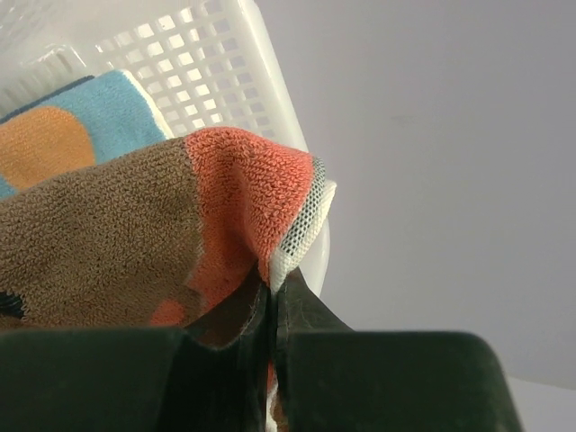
<question>What is the depth value of the red-brown towel located at (135, 233)? [centimeters]</question>
<answer>12.0 cm</answer>
<question>I need to know: is the spot at pixel (437, 19) over 40 cm from the camera? Yes or no?</question>
<answer>No</answer>
<question>From the camera's viewpoint, is the spot at pixel (291, 23) closer in than the spot at pixel (538, 67)? Yes or no?</question>
<answer>No</answer>
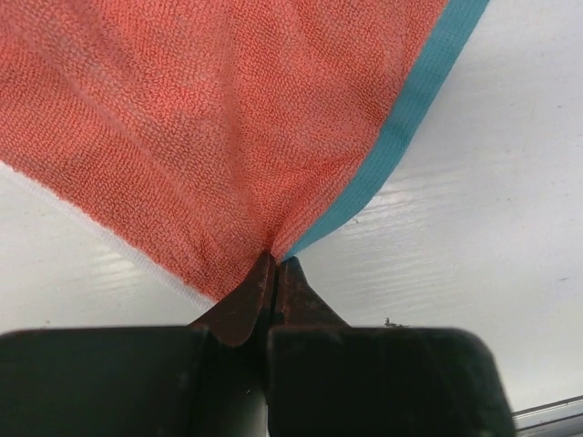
<question>What is the depth value of the spot at pixel (552, 159)? [centimeters]</question>
<answer>15.2 cm</answer>
<question>I need to know: is the spot at pixel (336, 75) over 6 cm from the camera? Yes or no?</question>
<answer>Yes</answer>
<question>From the camera's viewpoint, is the spot at pixel (323, 318) closer in than the teal hem located at (401, 127)? Yes or no?</question>
<answer>Yes</answer>
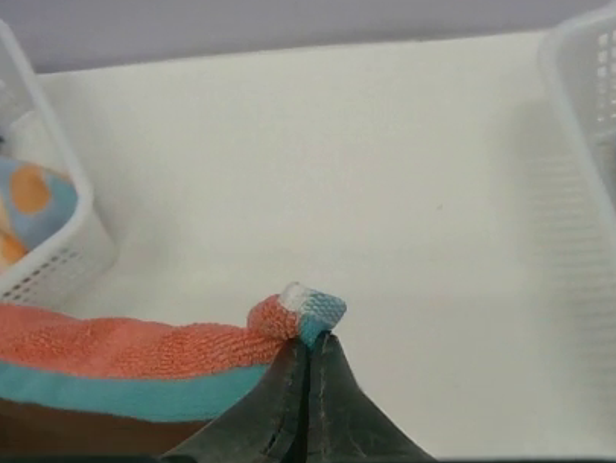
<question>What is the depth value of the spot at pixel (12, 87)? [centimeters]</question>
<answer>71.6 cm</answer>
<question>I need to know: is the spot at pixel (510, 303) over 22 cm from the camera? Yes or no?</question>
<answer>Yes</answer>
<question>From the camera's viewpoint, is the spot at pixel (148, 247) closer in than the spot at pixel (603, 166)? Yes or no?</question>
<answer>No</answer>
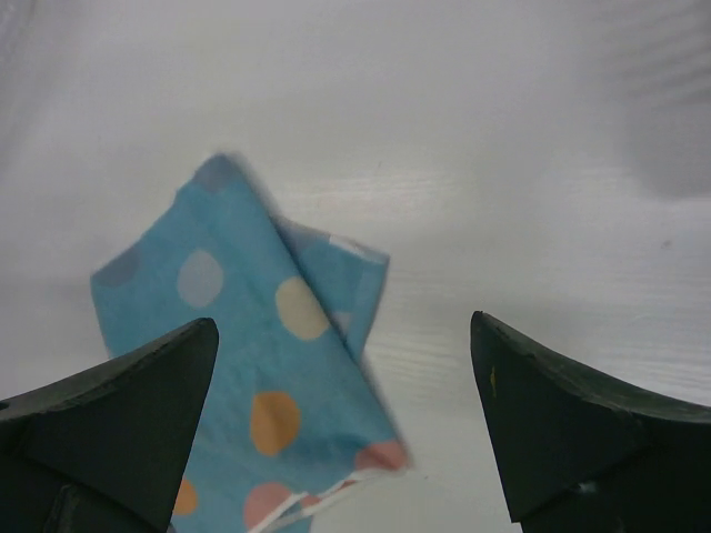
<question>What is the depth value of the spot at pixel (372, 79)? [centimeters]</question>
<answer>29.3 cm</answer>
<question>I need to know: is the spot at pixel (47, 61) over 73 cm from the camera? Yes or no?</question>
<answer>No</answer>
<question>From the camera's viewpoint, is the spot at pixel (388, 339) closer in than the spot at pixel (209, 158)? Yes or no?</question>
<answer>Yes</answer>
